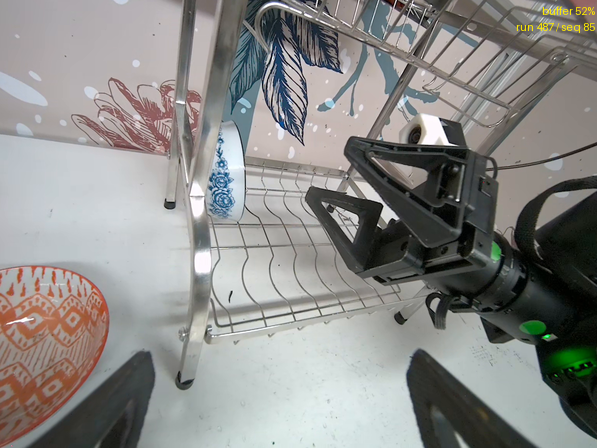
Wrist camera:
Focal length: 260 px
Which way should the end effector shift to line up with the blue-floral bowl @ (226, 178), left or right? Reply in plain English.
Left, judging by the image.
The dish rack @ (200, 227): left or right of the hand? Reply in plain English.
Left, no doubt.
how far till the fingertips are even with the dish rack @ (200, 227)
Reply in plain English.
Looks like 0.094 m.
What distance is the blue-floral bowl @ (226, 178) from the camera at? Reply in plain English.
The depth is 0.275 m.
